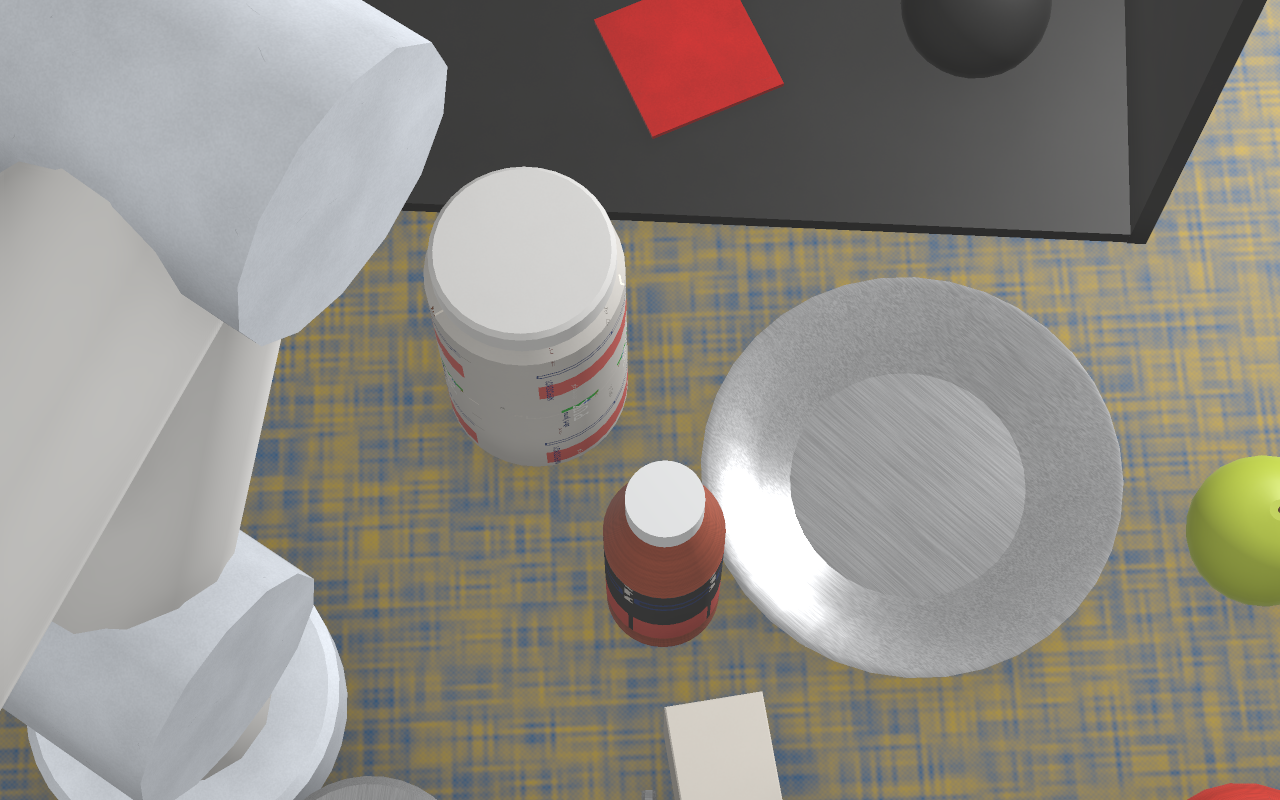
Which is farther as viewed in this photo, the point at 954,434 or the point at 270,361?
the point at 954,434

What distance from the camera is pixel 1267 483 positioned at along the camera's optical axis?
0.947 meters

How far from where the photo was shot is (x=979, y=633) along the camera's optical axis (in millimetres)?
968

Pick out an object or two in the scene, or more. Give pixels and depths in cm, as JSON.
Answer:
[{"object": "bottle", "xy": [663, 555], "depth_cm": 88.0}, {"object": "tile", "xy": [687, 59], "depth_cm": 106.4}]

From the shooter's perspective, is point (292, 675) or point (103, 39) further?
point (292, 675)

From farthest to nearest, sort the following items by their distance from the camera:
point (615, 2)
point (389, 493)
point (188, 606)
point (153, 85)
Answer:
point (615, 2), point (389, 493), point (188, 606), point (153, 85)

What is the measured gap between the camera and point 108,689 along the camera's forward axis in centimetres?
76.7

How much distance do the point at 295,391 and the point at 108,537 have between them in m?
0.292

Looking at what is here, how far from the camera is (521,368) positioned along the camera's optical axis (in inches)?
35.09

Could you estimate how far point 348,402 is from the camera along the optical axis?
1020 mm

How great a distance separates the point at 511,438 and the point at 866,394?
16.0 centimetres

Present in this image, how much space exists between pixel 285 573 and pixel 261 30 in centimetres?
24.6

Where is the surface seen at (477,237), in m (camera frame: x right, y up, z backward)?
(-0.062, 0.062, -0.885)

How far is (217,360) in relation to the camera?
68.4 centimetres

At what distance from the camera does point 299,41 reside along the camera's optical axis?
60.9 centimetres

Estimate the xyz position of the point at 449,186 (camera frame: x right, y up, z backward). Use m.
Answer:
(-0.086, 0.096, -1.046)

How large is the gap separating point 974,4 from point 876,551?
0.240 meters

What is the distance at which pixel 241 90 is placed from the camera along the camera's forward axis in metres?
0.602
